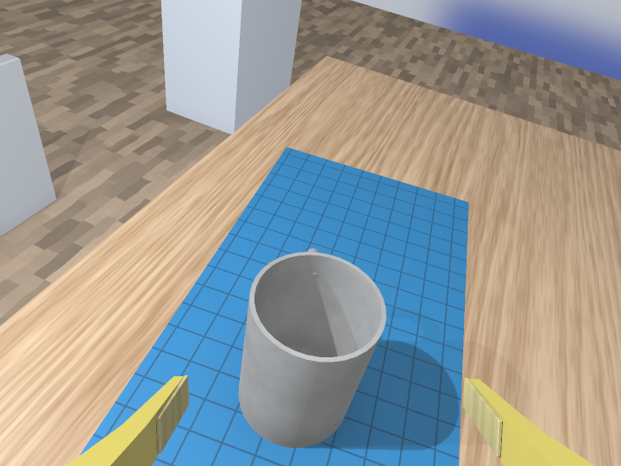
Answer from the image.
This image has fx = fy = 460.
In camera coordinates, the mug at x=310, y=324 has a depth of 37 centimeters.
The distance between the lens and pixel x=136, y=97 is 244 centimeters.
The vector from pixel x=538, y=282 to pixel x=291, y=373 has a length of 36 centimeters.
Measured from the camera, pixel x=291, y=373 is 27 centimeters away.
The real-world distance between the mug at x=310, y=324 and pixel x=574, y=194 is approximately 49 centimeters.
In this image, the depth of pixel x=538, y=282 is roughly 51 centimeters.
